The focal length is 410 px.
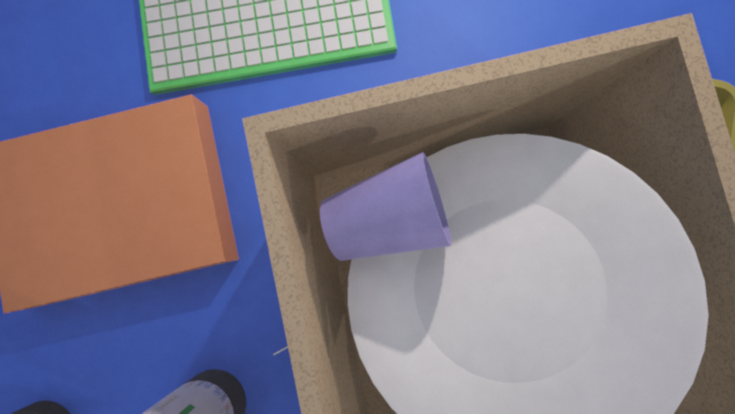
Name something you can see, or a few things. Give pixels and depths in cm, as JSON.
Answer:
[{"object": "plate", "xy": [535, 291], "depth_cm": 28.8}, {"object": "cup", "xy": [387, 213], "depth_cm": 27.1}, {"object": "box", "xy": [111, 204], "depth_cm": 45.7}]

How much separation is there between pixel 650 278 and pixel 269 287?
1.223 ft

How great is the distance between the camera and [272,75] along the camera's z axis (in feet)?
1.659

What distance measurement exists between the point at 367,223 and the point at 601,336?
166 millimetres

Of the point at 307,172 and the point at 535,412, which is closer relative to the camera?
the point at 535,412

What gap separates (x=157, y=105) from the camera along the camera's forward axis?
46.3 centimetres

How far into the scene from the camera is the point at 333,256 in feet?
1.546

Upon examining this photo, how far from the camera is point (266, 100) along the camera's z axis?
50.3 centimetres

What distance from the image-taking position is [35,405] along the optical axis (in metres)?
0.468

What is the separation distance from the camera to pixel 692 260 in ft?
0.820

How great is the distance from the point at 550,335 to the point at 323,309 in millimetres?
171

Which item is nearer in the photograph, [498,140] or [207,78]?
[498,140]

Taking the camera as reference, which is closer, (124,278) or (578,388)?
(578,388)

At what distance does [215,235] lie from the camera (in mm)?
449

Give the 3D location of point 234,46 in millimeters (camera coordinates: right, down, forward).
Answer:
(-158, -191, 493)

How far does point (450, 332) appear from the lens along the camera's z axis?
297mm

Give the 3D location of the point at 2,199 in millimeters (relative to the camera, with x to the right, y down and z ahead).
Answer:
(-408, -9, 463)

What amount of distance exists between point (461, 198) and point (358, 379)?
0.241 meters
